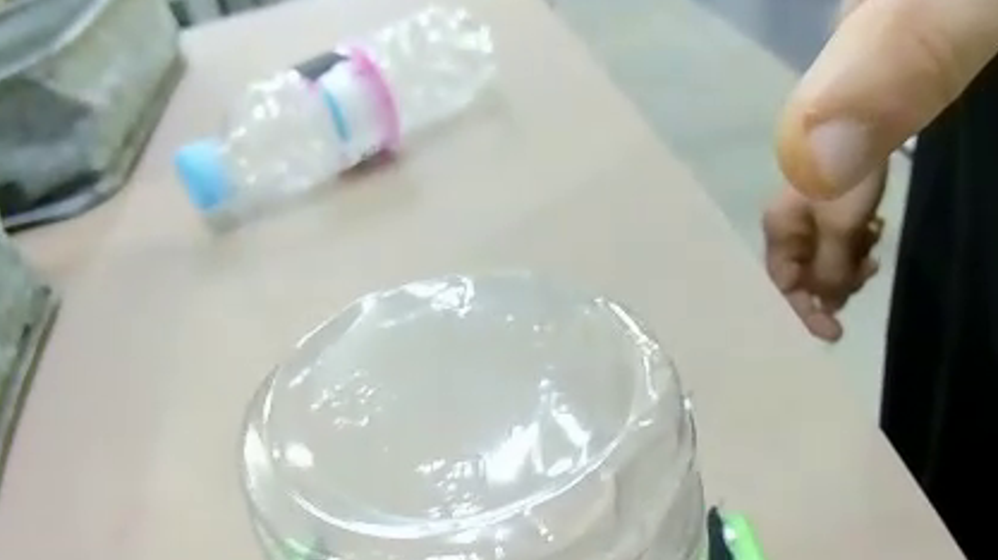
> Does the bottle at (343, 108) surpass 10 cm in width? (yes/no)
No.
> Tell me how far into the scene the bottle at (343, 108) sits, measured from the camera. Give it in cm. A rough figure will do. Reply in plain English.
The range from the camera to the bottle at (343, 108) is 39 cm.
